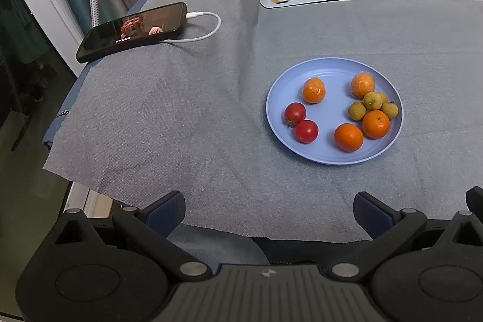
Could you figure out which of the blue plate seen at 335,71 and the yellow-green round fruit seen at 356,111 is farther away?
blue plate
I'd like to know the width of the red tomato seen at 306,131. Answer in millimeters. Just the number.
32
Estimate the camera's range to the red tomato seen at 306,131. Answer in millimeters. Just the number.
343
